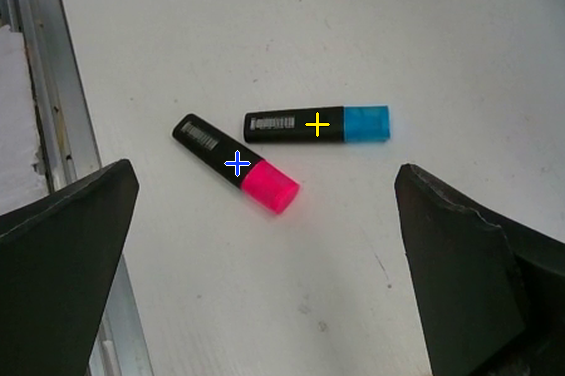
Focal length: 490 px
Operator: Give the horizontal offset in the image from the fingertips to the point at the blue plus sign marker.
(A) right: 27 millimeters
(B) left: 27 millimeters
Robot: B
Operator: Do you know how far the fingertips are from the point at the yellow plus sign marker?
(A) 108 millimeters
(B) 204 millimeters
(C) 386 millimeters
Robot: B
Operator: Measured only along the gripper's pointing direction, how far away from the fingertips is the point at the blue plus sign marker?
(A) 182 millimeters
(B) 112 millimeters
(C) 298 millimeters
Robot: B
